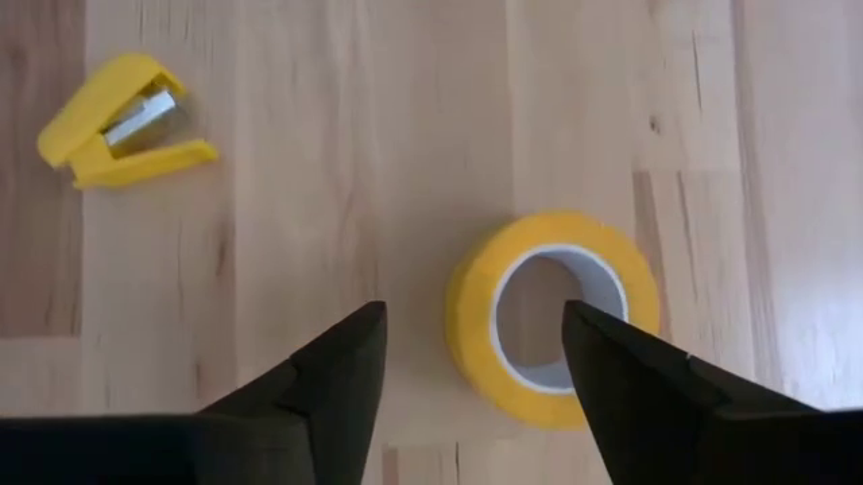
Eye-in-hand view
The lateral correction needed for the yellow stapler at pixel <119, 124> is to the left.
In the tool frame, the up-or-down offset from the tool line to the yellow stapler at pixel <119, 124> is 4.4 cm up.
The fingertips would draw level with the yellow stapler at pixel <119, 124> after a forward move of 2.9 cm.
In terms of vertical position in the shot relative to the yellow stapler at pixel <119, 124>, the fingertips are further down.
